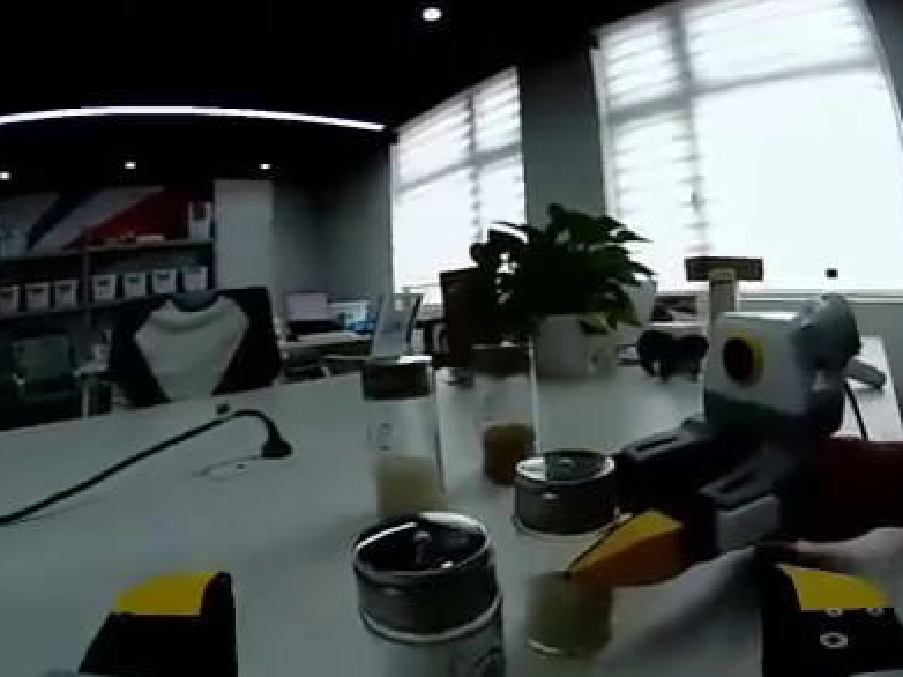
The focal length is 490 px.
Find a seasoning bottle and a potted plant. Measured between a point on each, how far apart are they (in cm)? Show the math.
Seasoning bottle: pixel (398, 384), depth ≈ 32.5 cm
Potted plant: pixel (562, 276), depth ≈ 98.7 cm
Offset in the image plane ≈ 27.5 cm
Depth offset = 98.7 − 32.5 = 66.2 cm
Straight-line distance = √(offset in the image plane² + depth offset²) = √(27.5² + 66.2²) = 71.7 cm
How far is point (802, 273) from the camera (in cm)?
198.5
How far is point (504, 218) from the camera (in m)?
3.337
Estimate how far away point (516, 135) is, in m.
3.169
